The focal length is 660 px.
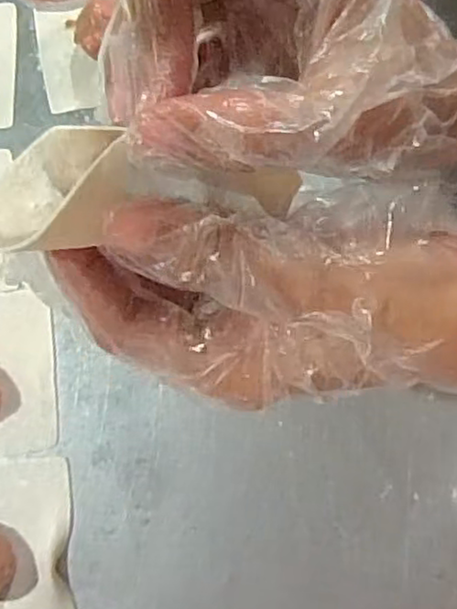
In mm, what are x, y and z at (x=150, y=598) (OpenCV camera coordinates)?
(-32, 123, 309)

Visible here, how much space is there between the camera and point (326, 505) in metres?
0.311

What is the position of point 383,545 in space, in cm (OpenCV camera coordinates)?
(6.9, 10.2, 30.6)

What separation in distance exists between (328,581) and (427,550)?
4.5cm

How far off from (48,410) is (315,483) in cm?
12.7

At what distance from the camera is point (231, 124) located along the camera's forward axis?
0.148 meters

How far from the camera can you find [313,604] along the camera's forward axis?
0.995 feet

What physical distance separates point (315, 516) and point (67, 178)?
0.198 m

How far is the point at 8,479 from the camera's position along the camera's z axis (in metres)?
0.318

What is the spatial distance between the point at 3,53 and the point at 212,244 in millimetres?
237

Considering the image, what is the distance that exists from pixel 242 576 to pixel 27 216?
7.92 inches

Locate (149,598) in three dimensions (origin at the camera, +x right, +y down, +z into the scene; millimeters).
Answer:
(-33, 123, 309)

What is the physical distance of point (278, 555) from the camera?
12.16 inches

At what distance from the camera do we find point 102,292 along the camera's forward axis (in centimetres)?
18.7

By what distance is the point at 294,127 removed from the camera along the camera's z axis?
5.92 inches

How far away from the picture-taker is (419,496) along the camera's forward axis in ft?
1.007

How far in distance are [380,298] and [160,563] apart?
18.7cm

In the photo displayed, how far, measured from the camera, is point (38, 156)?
0.182 m
